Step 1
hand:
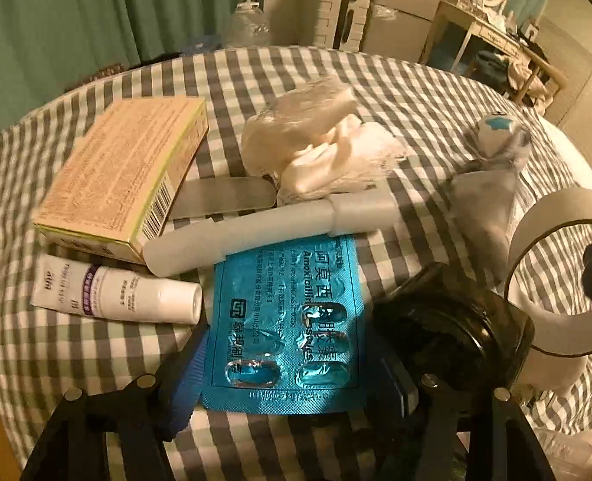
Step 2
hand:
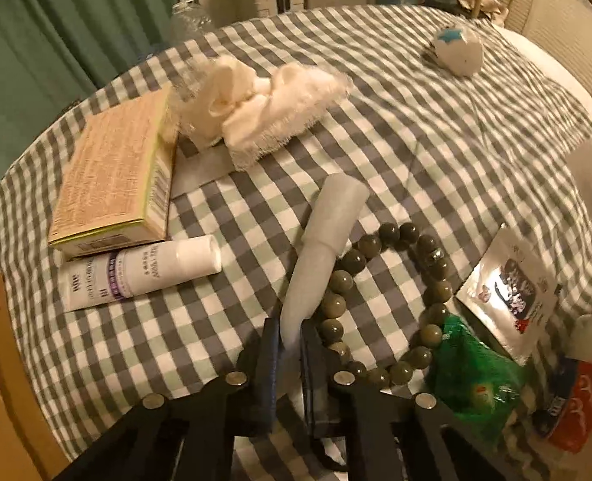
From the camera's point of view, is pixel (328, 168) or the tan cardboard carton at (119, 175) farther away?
pixel (328, 168)

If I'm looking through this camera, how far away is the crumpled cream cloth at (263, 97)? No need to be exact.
5 inches

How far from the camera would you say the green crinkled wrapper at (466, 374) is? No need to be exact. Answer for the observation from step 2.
4 inches

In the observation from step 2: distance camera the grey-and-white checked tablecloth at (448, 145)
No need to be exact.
6 inches

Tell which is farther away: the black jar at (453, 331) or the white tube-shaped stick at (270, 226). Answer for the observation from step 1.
the white tube-shaped stick

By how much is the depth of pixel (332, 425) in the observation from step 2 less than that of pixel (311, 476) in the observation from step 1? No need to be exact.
1 inch

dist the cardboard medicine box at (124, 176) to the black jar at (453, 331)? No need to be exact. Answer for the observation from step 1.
6 inches

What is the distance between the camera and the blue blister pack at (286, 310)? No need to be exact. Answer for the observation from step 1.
4 inches

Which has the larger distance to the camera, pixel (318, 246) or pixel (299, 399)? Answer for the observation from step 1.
pixel (318, 246)

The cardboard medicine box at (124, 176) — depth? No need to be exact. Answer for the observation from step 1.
4 inches

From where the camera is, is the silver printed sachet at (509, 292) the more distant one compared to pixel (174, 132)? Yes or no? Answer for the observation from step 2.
no

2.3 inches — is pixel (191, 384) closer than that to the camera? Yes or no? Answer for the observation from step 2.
no

